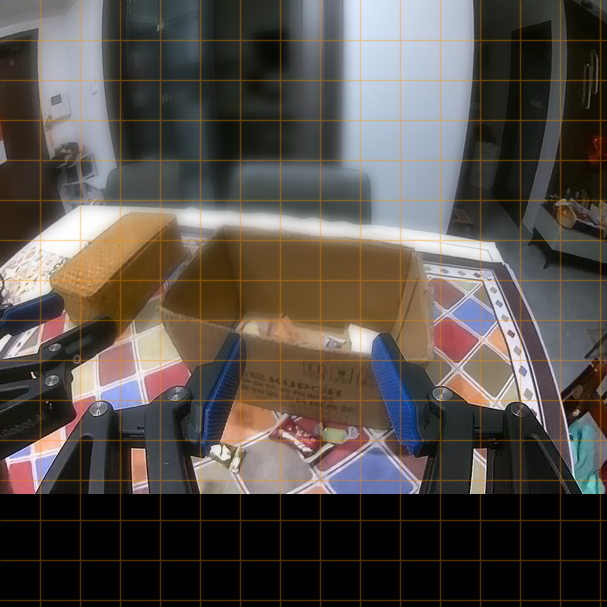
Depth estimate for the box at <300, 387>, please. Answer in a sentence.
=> The camera depth at the box at <300, 387> is 22.4 centimetres.
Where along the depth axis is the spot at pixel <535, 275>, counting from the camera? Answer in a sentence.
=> The spot at pixel <535, 275> has a depth from the camera of 155.2 centimetres.
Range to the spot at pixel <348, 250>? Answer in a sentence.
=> The camera sees the spot at pixel <348, 250> at a depth of 30.6 centimetres.
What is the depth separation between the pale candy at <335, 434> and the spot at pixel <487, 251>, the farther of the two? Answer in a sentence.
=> The depth of the spot at pixel <487, 251> exceeds that of the pale candy at <335, 434> by 30.1 centimetres.
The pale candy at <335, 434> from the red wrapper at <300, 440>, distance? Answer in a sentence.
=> The straight-line distance between the pale candy at <335, 434> and the red wrapper at <300, 440> is 3.9 centimetres.
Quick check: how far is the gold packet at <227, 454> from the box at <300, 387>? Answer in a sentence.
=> The distance from the gold packet at <227, 454> to the box at <300, 387> is 11.8 centimetres.
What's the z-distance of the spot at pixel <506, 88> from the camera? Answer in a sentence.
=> Seen from the camera, the spot at pixel <506, 88> lies at a depth of 221.4 centimetres.
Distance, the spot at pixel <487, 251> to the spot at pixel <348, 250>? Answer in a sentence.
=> Going straight from the spot at pixel <487, 251> to the spot at pixel <348, 250> covers 44.3 centimetres.
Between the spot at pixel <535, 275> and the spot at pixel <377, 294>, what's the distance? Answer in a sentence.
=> From the spot at pixel <535, 275> to the spot at pixel <377, 294> it is 203.1 centimetres.
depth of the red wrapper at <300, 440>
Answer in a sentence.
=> Measured from the camera, the red wrapper at <300, 440> is 23.6 centimetres away.
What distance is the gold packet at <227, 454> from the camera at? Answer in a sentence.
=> The gold packet at <227, 454> lies at roughly 22.5 centimetres from the camera.
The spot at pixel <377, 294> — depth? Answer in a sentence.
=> By my estimate, the spot at pixel <377, 294> is 32.8 centimetres from the camera.
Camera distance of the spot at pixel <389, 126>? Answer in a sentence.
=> Seen from the camera, the spot at pixel <389, 126> lies at a depth of 116.7 centimetres.
